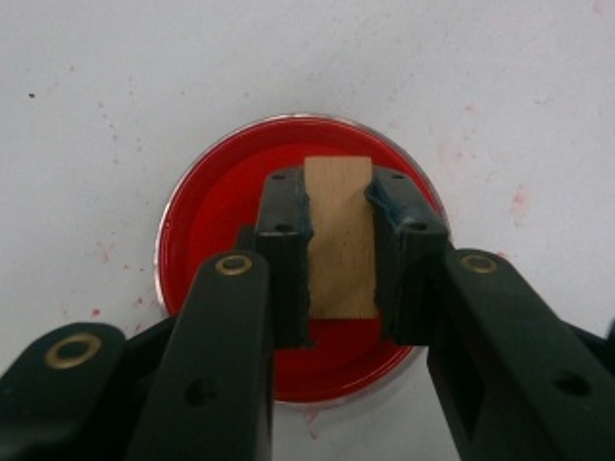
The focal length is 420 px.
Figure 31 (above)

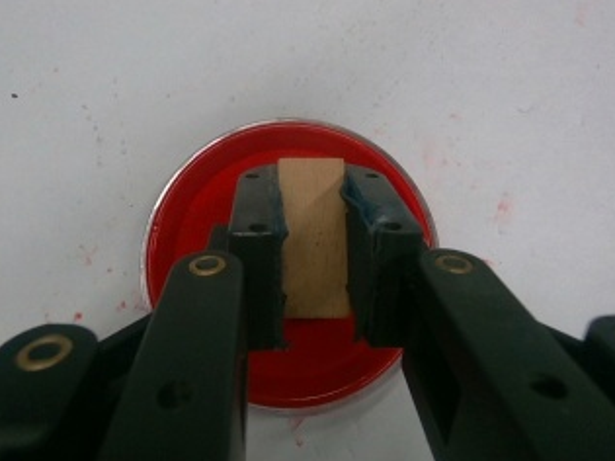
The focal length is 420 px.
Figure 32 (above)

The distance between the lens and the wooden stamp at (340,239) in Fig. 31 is 4.0 inches.
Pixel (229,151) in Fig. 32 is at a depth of 4.5 inches.
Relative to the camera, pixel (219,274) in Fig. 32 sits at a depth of 2.9 inches.
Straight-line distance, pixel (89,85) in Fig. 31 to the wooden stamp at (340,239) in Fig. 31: 3.9 inches.
